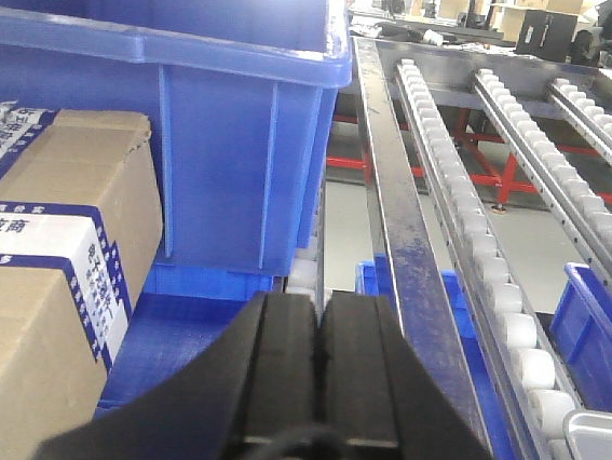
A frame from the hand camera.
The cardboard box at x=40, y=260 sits 22.4 cm from the camera.
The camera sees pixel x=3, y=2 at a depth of 52.7 cm.
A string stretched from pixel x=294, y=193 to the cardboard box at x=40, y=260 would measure 16.7 cm.
